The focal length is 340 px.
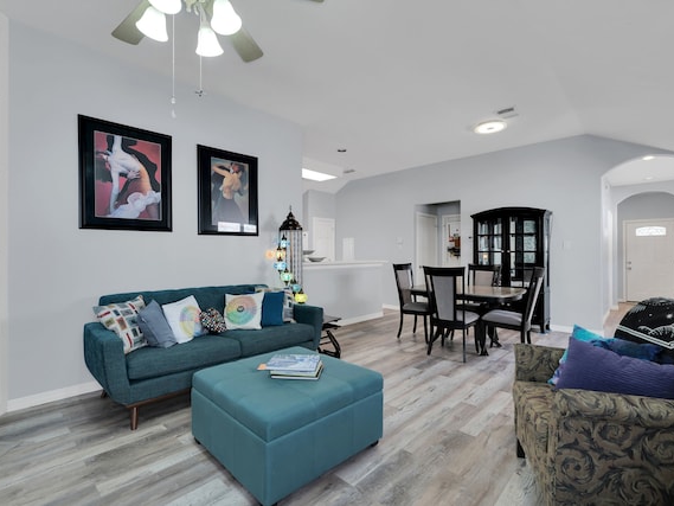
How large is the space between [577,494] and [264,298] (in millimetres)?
2615

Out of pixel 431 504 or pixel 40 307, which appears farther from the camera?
pixel 40 307

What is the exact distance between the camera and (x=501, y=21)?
2438 millimetres

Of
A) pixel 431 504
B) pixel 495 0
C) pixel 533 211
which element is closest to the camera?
pixel 431 504

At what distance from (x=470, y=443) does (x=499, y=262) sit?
12.1ft

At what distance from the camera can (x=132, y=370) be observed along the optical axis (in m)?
2.21

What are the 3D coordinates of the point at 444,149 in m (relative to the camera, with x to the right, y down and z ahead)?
(1.71, -1.64, 5.52)

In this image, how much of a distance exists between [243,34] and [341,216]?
6.05 meters

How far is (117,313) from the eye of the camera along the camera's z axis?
2452mm

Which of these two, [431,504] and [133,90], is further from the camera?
[133,90]

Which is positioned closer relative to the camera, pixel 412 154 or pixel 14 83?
pixel 14 83

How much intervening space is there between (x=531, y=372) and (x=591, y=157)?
418 centimetres

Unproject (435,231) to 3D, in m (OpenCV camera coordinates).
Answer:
(2.08, -0.45, 7.37)

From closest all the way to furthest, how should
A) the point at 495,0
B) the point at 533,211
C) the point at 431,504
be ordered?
1. the point at 431,504
2. the point at 495,0
3. the point at 533,211

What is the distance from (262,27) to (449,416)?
3.09m

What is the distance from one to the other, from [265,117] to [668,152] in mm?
4926

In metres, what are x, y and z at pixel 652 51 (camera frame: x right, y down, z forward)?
(2.16, -1.38, 2.42)

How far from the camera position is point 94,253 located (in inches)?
110

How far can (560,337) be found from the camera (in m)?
4.66

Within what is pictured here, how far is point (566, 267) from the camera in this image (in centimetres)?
499

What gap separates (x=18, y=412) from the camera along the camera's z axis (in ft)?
7.91

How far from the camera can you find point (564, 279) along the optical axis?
16.4 ft

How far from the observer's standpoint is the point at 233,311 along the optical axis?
310 cm
